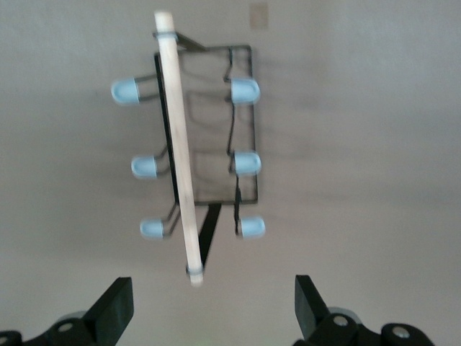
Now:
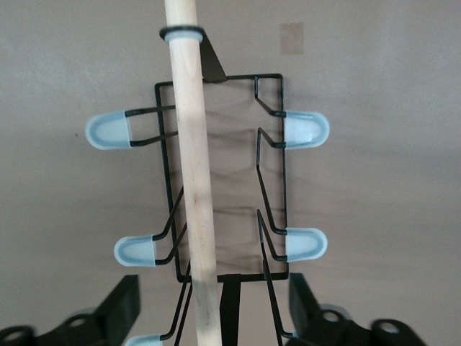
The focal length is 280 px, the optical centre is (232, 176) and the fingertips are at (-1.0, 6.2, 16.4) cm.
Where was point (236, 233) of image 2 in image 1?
[218, 170]
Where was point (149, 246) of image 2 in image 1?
[152, 162]
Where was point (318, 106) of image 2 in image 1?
[279, 71]
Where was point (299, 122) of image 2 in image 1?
[241, 85]
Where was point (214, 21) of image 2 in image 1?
[197, 1]
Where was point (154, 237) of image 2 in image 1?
[155, 157]
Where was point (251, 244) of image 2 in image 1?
[229, 178]
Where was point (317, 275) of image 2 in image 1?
[280, 201]
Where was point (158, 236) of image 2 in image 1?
[157, 157]
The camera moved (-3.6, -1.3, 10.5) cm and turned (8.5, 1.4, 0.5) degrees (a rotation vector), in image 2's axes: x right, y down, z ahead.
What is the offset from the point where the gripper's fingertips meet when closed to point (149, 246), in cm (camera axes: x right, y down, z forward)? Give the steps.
Same point in image 1: (152, 162)
Lens distortion: small
Corrected for the turn = (152, 162) rotated by (-8.5, -1.4, -0.5) degrees = (144, 204)
Shift in y = 204 − 246 = -42 px
Pixels from centre = 204 − 176 = 28 px
Depth = (focal length × move down − pixels from centre × move ahead) / shift = (280 × (-1.3) − 28 × 10.5) / (-42) = (-364 − 294) / (-42) = -658 / (-42) = 15.7 cm
Right of the camera = (x − centre x) × depth / focal length = (149 − 232) × 15.7 / 280 = -4.7 cm
Down from the camera = (y − centre y) × depth / focal length = (246 − 176) × 15.7 / 280 = 3.9 cm
Offset = (right, down, depth) − fingertips = (-4.7, 3.9, 15.7) − (-1.0, 6.2, 16.4) = (-3.7, -2.3, -0.7) cm
Would closing now pinch that exact spot? no
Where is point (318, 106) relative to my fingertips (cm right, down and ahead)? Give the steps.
Same point in image 1: (279, 71)
Lens distortion: small
Corrected for the turn = (279, 71) rotated by (-8.5, -1.4, -0.5) degrees = (269, 116)
Shift in x = 269 − 318 = -49 px
Pixels from centre = 269 − 232 = 37 px
Depth = (focal length × move right − pixels from centre × move ahead) / shift = (280 × (-3.6) − 37 × 10.5) / (-49) = (-1008 − 388.5) / (-49) = -1396.5 / (-49) = 28.5 cm
Right of the camera = (x − centre x) × depth / focal length = (318 − 232) × 28.5 / 280 = 8.8 cm
Down from the camera = (y − centre y) × depth / focal length = (106 − 176) × 28.5 / 280 = -7.1 cm
Offset = (right, down, depth) − fingertips = (8.8, -7.1, 28.5) − (-1.0, 6.2, 16.4) = (9.8, -13.3, 12.1) cm
Would closing now pinch that exact spot? no
